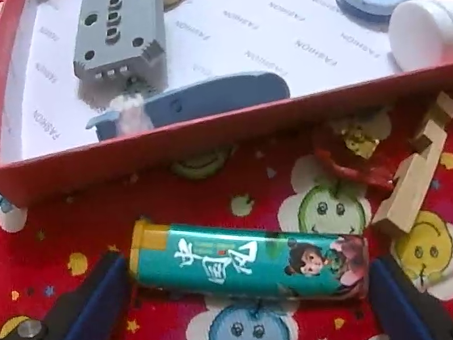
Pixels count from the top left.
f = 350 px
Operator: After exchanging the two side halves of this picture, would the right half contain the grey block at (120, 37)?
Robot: Yes
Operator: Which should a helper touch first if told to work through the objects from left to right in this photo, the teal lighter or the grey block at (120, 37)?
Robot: The grey block
